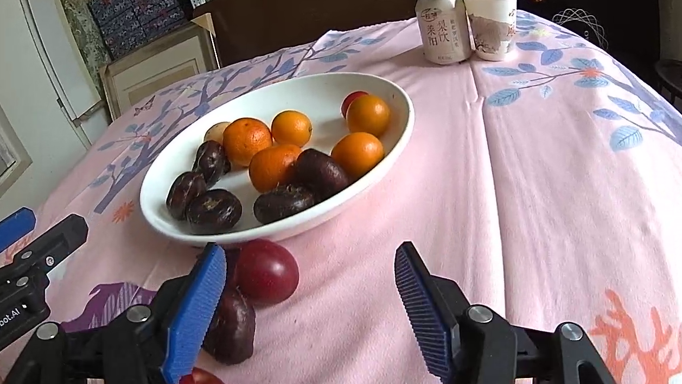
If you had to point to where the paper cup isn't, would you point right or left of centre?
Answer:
left
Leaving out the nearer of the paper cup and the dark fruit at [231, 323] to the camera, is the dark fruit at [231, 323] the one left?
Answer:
no
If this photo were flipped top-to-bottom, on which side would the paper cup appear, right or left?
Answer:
right
